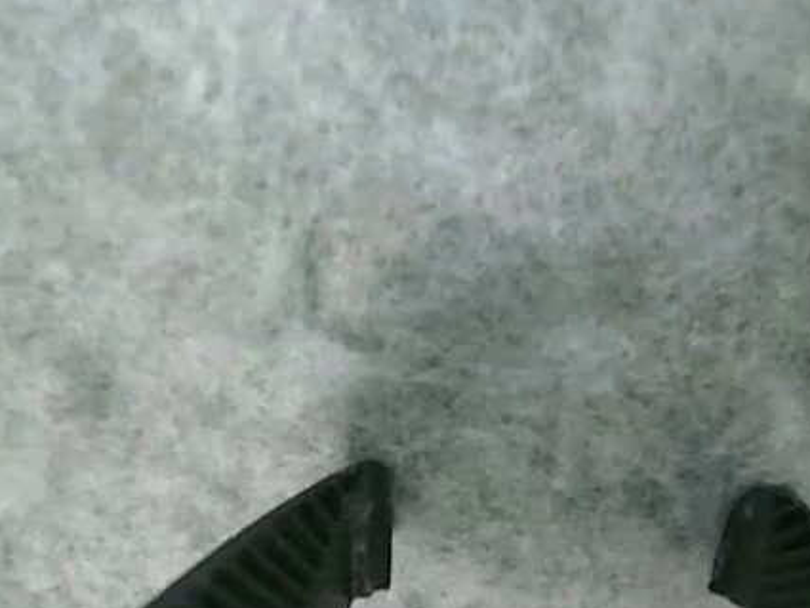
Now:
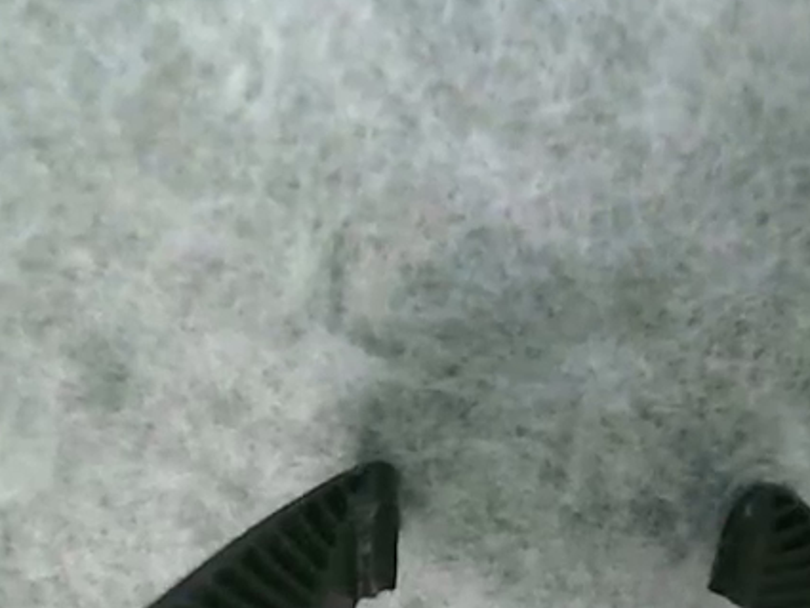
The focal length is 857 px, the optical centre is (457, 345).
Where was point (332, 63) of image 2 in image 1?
[290, 60]
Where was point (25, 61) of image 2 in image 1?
out of view
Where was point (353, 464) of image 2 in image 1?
[345, 462]
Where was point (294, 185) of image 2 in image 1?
[262, 185]
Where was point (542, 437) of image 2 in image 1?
[528, 423]
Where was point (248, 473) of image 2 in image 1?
[238, 474]
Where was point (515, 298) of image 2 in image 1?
[491, 284]
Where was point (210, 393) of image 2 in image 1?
[194, 397]
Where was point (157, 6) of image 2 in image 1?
[112, 15]
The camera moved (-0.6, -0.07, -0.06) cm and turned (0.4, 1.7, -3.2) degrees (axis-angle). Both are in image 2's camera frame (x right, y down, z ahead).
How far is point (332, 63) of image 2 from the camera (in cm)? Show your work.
Same point in image 1: (290, 60)
Lens distortion: small
Without the rotation = (290, 60) rotated by (-0.4, -1.7, 3.2) degrees = (280, 55)
Shift in x = 280 - 332 = -52 px
Pixels from centre = 280 - 457 = -177 px
Depth = (focal length * move right - pixels from centre * move ahead) / shift = (857 * (-0.6) - (-177) * (-0.06)) / (-52) = (-514.2 - 10.62) / (-52) = -524.82 / (-52) = 10.1 cm
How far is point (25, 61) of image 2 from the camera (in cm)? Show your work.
Same point in image 1: out of view, so can't triangulate
Estimated depth ≈ 10.1 cm
